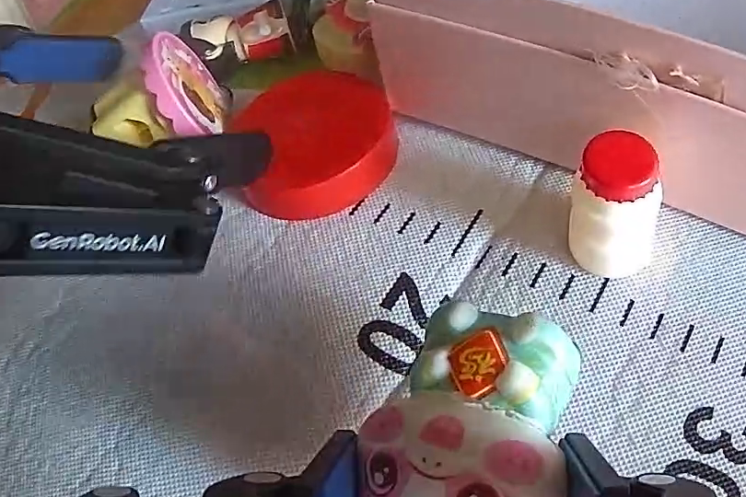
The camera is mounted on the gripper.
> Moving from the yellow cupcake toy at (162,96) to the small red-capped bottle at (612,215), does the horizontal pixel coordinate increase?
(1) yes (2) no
1
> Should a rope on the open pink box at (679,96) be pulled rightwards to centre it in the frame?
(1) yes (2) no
2
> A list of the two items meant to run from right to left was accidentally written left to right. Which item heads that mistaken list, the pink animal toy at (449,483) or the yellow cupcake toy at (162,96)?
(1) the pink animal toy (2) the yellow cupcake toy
2
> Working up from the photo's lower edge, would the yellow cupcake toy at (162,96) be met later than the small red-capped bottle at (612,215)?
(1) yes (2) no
1
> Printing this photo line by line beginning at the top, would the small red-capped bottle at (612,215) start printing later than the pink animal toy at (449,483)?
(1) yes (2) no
2
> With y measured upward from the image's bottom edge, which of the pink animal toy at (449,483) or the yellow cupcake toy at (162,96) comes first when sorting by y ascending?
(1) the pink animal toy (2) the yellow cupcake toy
1
